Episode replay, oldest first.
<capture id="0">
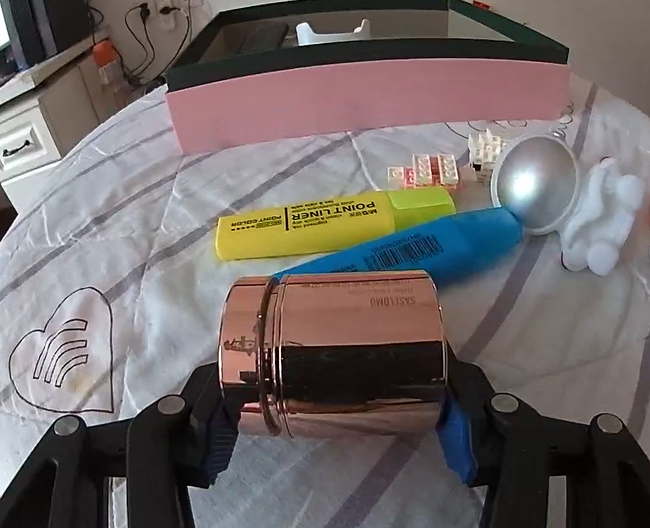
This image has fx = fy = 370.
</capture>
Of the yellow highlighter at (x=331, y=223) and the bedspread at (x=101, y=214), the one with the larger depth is the bedspread.
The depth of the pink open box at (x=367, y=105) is 21 centimeters.
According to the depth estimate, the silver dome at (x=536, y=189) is 13 centimeters from the camera.
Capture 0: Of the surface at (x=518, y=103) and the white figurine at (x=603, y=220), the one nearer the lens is the white figurine at (x=603, y=220).
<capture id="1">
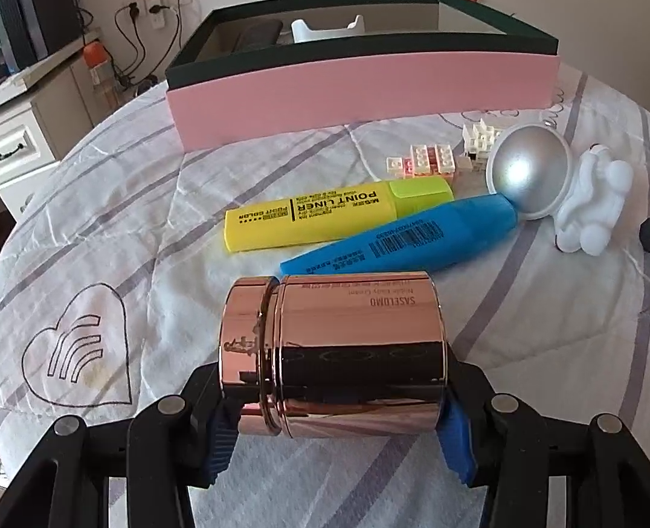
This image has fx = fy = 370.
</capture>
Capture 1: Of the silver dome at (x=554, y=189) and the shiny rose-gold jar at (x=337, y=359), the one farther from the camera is the silver dome.
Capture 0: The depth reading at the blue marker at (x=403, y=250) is 13 centimeters.
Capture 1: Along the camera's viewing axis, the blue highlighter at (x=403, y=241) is 14 centimeters out.
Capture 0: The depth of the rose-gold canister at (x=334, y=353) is 8 centimeters.
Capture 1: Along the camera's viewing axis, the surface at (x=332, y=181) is 19 centimeters out.
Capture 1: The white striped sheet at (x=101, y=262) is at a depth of 16 centimeters.
